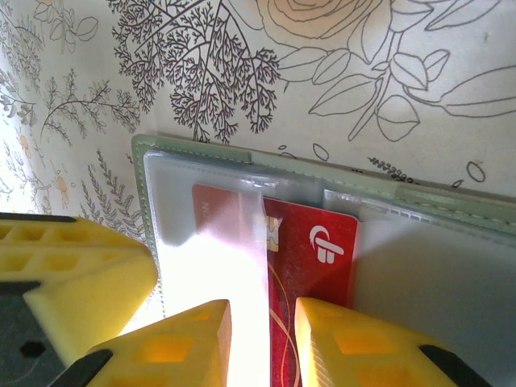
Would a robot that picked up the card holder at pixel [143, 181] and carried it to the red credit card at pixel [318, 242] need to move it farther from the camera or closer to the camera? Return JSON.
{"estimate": "closer"}

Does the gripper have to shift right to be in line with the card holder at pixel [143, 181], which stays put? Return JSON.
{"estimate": false}

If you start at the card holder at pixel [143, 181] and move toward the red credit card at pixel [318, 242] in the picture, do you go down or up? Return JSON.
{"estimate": "down"}

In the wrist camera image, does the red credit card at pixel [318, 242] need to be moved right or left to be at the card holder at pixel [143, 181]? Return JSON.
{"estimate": "left"}

